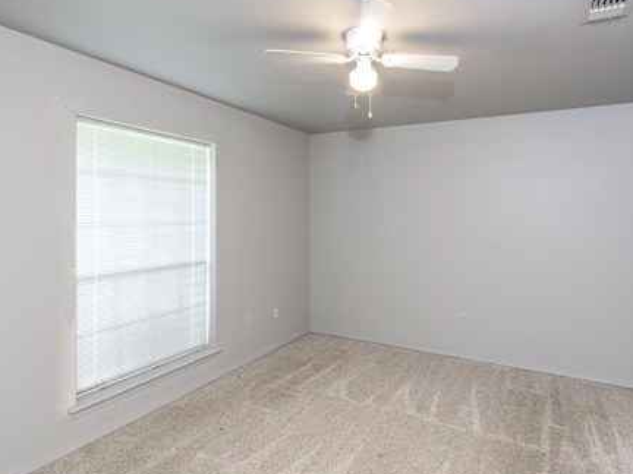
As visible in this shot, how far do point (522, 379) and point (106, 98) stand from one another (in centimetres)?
396

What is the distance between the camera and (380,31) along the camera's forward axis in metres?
1.91

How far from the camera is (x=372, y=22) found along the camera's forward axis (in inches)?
70.8

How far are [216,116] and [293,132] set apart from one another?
3.94ft

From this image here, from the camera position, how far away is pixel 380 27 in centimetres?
186

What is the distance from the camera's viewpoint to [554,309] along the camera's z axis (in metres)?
3.40

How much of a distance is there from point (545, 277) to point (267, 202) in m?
2.86

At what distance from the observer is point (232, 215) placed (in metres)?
3.77

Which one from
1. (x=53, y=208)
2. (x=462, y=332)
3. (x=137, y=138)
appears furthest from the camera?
(x=462, y=332)

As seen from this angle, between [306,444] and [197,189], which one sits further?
[197,189]

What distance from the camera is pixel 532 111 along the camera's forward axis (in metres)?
3.45

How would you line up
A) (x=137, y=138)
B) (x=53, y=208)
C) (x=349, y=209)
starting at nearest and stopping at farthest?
(x=53, y=208) < (x=137, y=138) < (x=349, y=209)

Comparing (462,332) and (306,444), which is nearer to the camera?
(306,444)

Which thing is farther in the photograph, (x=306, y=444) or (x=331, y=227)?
(x=331, y=227)

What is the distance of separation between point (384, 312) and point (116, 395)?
267 cm

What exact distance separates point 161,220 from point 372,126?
2.40 metres

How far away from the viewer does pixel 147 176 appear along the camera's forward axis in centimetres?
310

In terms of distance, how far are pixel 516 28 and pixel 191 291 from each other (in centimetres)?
303

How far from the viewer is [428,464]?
2218mm

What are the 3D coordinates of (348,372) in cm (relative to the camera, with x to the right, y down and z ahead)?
(31, 128, 363)

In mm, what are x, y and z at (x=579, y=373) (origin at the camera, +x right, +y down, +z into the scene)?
(2420, 1260, 3289)

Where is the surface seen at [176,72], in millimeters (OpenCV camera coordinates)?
(-945, -1135, 2865)

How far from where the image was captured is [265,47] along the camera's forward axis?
238 centimetres
